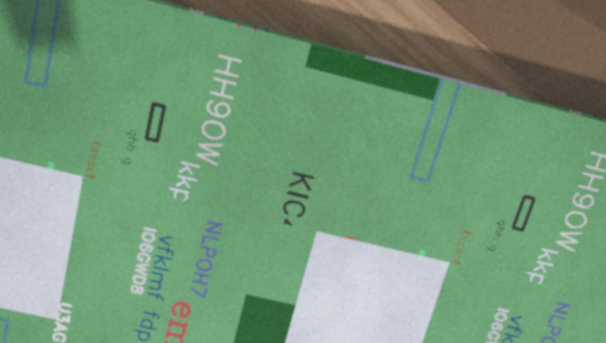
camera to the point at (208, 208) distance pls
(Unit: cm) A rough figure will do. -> Around 17 cm.
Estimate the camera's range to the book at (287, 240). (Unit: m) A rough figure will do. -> Somewhere near 0.18 m.
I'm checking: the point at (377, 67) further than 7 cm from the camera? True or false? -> True
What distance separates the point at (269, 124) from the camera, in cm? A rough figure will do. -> Approximately 17 cm.
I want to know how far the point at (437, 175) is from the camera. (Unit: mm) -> The camera is 179 mm from the point at (437, 175).
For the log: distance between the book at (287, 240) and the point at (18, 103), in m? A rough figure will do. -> Somewhere around 0.09 m.
